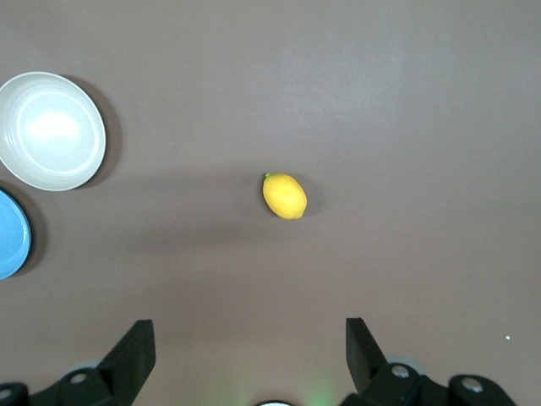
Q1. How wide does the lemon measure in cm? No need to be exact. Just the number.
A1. 7

